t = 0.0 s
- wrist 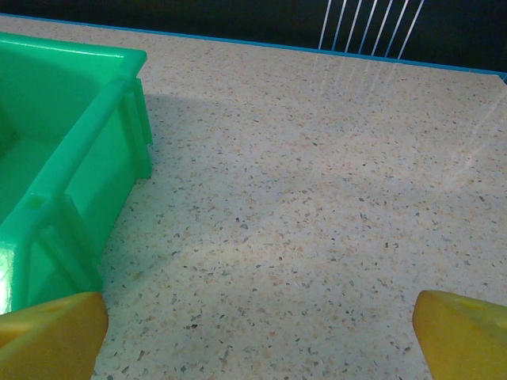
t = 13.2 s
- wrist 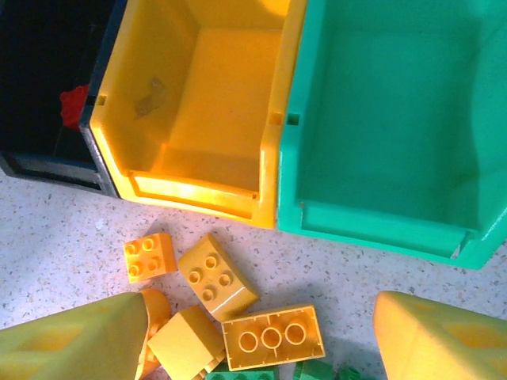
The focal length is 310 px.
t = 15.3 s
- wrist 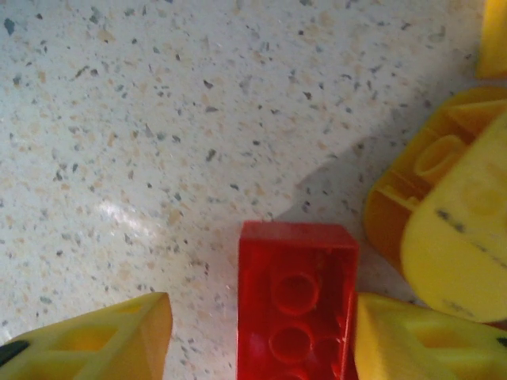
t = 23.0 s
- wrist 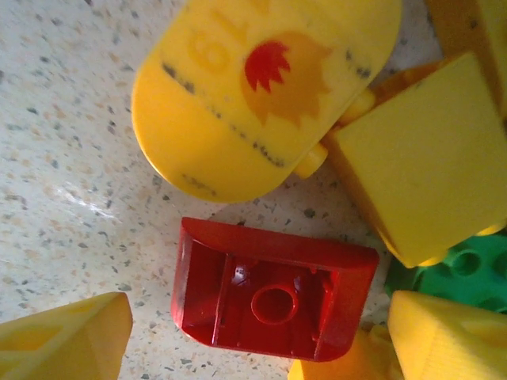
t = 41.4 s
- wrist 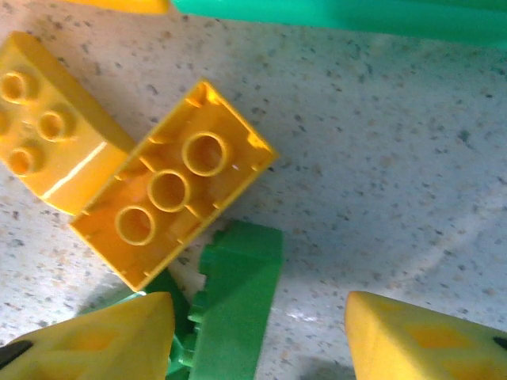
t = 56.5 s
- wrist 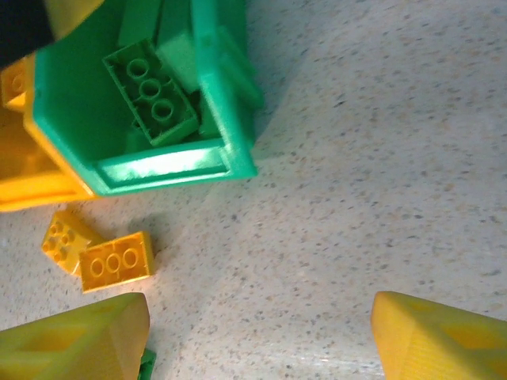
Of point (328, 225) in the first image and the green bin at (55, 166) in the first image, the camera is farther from point (328, 225) in the first image.
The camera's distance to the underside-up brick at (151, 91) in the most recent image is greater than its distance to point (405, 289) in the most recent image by 1.1 inches.
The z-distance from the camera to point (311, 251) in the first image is 7.7 inches.
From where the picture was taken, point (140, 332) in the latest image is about 3.4 inches away.
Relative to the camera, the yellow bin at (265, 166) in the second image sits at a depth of 6.8 inches.
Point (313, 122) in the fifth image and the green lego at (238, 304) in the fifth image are 2.6 inches apart.
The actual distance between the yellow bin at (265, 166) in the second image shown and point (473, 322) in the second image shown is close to 4.8 inches.
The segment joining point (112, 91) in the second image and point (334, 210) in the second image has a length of 6.2 inches.
